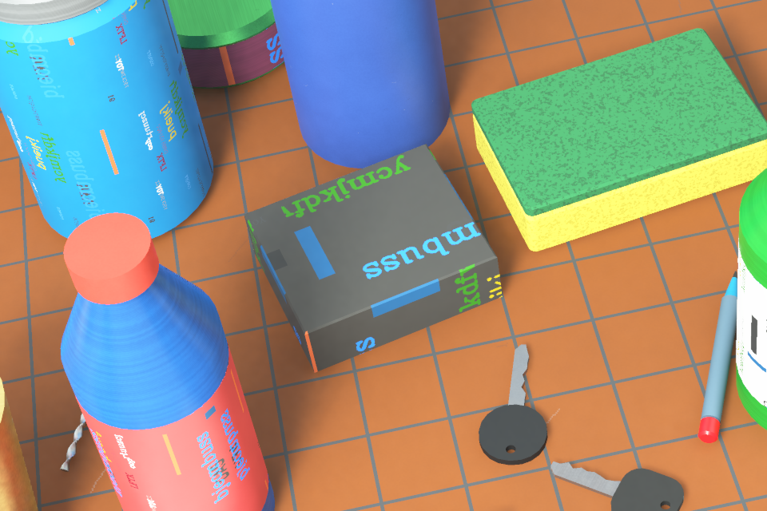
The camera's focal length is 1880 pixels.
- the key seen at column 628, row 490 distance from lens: 74 cm.
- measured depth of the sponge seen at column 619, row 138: 82 cm.
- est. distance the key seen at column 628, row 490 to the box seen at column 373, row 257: 15 cm.
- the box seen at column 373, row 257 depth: 80 cm.
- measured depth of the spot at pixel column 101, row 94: 78 cm.
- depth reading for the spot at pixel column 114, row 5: 76 cm.
